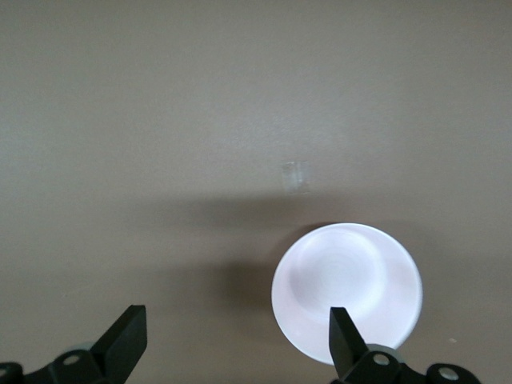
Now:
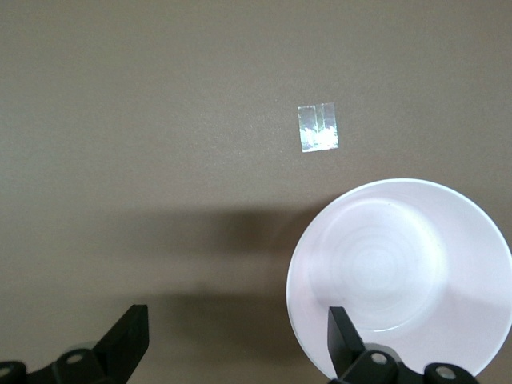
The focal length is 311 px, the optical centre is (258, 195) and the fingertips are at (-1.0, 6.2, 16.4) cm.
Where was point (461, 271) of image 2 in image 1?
[394, 282]
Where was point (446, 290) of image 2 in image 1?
[384, 293]
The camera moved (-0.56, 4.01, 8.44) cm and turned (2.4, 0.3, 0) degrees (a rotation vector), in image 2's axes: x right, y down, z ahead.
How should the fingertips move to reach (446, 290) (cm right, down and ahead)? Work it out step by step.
Same point in image 1: (384, 293)
Lens distortion: small
Without the rotation = (384, 293) rotated by (-2.4, -0.3, 0) degrees = (384, 307)
Shift in x = 384 − 446 = -62 px
Pixels from centre = 384 − 258 = 126 px
Depth = (focal length × move right − pixels from centre × move ahead) / shift = (311 × (-0.56) − 126 × 8.44) / (-62) = (-174.16 − 1063.44) / (-62) = -1237.6 / (-62) = 20.0 cm
Right of the camera = (x − centre x) × depth / focal length = (446 − 258) × 20.0 / 311 = 12.1 cm
Down from the camera = (y − centre y) × depth / focal length = (290 − 195) × 20.0 / 311 = 6.1 cm
Offset = (right, down, depth) − fingertips = (12.1, 6.1, 20.0) − (-1.0, 6.2, 16.4) = (13.1, -0.1, 3.6) cm
Is that point where the fingertips would close? no
